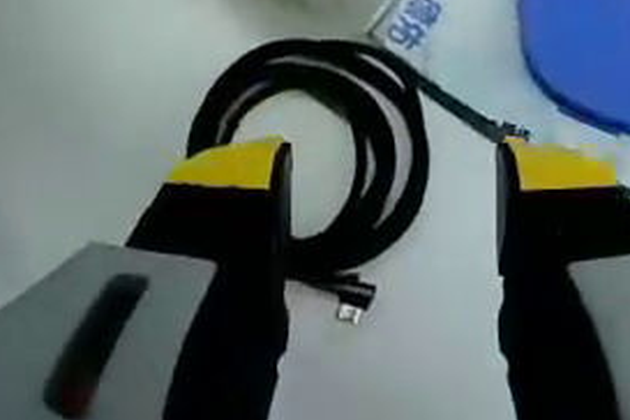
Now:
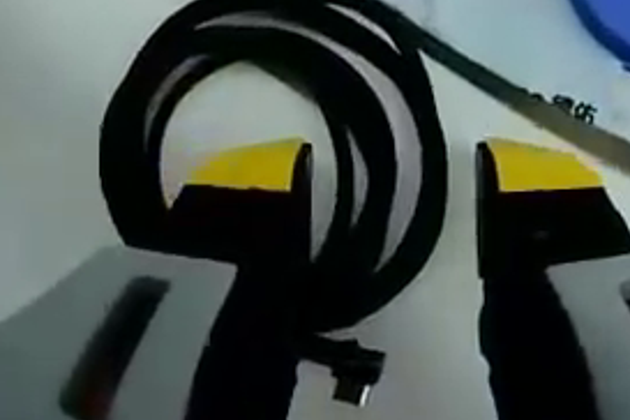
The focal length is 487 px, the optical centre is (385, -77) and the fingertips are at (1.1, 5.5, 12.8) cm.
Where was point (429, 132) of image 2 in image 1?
[418, 141]
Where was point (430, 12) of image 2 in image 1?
[427, 64]
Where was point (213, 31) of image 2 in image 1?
[275, 67]
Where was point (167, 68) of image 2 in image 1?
[237, 92]
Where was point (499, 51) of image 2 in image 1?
[471, 92]
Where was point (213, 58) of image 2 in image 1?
[272, 86]
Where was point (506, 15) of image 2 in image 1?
[479, 69]
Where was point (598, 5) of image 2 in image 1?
[545, 67]
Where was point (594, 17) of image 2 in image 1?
[540, 75]
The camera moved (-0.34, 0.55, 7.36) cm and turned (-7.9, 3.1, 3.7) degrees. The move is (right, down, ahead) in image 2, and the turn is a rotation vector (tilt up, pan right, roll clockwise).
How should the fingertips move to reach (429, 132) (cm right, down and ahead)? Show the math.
Same point in image 1: (418, 141)
Lens distortion: too large to triangulate
Depth by eye ≈ 12.8 cm
Right of the camera ≈ 1.2 cm
Down from the camera ≈ 5.9 cm
From the fingertips = (right, down, depth) − fingertips = (1.2, 5.9, 12.8) − (1.1, 5.5, 12.8) = (0.1, 0.4, 0.0) cm
Would the fingertips close on that exact spot? yes
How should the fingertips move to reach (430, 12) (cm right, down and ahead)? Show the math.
Same point in image 1: (427, 64)
Lens distortion: too large to triangulate
Depth by eye ≈ 14.3 cm
Right of the camera = (x − centre x) × depth / focal length = (430 − 385) × 14.3 / 487 = 1.3 cm
Down from the camera = (y − centre y) × depth / focal length = (12 − (-77)) × 14.3 / 487 = 2.6 cm
From the fingertips = (right, down, depth) − fingertips = (1.3, 2.6, 14.3) − (1.1, 5.5, 12.8) = (0.2, -2.9, 1.5) cm
Would the fingertips close on that exact spot? no
